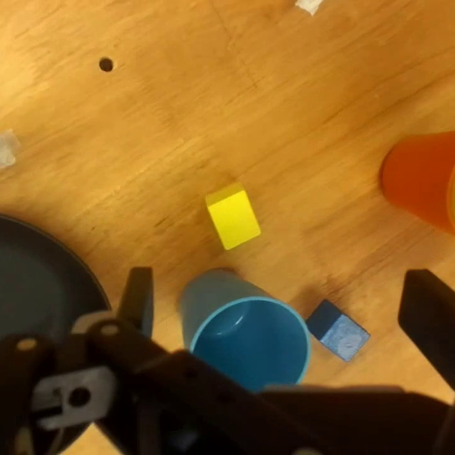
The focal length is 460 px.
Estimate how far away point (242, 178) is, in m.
0.339
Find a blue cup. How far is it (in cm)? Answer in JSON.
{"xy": [246, 335], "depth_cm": 34.7}
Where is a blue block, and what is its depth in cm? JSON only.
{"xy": [342, 335], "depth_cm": 35.4}
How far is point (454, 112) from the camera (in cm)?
36.1
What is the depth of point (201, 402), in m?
0.083
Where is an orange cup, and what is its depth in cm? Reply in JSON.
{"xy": [423, 160], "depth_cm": 31.1}
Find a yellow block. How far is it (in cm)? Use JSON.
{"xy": [235, 223], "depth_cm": 31.6}
